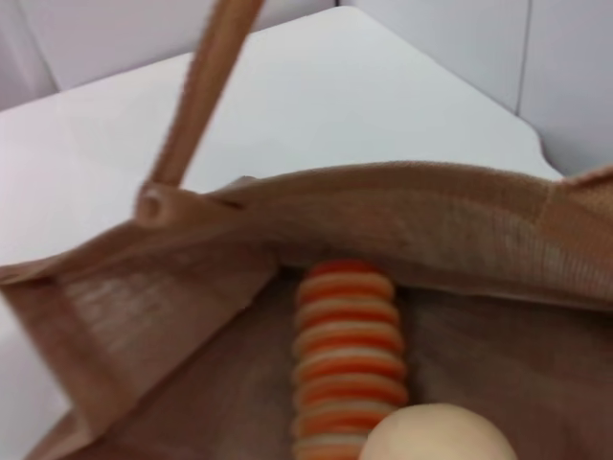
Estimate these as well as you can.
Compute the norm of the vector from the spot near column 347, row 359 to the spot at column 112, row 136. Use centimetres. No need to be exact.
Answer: 42 cm
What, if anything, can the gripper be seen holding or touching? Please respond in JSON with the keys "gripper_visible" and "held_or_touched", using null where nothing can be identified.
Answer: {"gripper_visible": false, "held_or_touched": null}
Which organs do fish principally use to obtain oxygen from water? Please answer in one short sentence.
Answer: Fish principally use their gills to obtain oxygen from water.
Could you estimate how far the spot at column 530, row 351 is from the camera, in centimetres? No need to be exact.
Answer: 33 cm
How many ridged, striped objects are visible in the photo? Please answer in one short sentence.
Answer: There is one ridged, striped object visible.
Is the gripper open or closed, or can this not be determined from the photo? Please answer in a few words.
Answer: Cannot be determined; no gripper clearly visible.
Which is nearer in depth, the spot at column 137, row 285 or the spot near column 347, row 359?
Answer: the spot near column 347, row 359
